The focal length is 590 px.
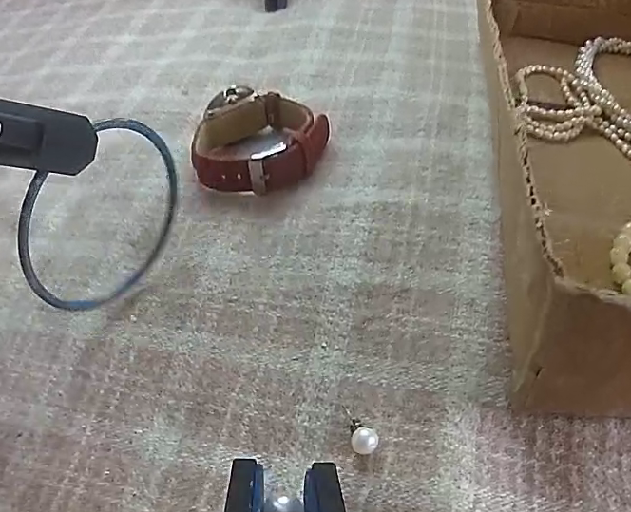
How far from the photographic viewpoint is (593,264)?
0.666 feet

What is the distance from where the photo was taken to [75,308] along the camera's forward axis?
0.22m

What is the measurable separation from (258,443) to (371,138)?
0.15 meters

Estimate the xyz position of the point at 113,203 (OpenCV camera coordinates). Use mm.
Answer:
(-93, -26, 260)

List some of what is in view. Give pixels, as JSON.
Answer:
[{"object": "blue bangle", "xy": [98, 214]}, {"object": "pearl necklace", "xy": [621, 109]}]

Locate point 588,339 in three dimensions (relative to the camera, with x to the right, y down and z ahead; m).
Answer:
(0.070, 0.020, 0.138)

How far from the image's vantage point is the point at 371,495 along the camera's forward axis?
0.16m

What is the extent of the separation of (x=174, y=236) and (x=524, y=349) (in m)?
0.15

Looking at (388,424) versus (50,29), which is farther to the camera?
(50,29)

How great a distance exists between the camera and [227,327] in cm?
20.9

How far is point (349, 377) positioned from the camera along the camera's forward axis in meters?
0.19

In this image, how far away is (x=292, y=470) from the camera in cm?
17.2

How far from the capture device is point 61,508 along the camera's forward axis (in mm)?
166

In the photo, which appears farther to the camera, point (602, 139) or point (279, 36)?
point (279, 36)

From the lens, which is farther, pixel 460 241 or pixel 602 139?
pixel 602 139

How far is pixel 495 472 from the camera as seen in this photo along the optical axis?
0.17 metres

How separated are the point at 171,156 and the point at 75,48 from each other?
181 millimetres

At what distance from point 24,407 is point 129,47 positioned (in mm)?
271
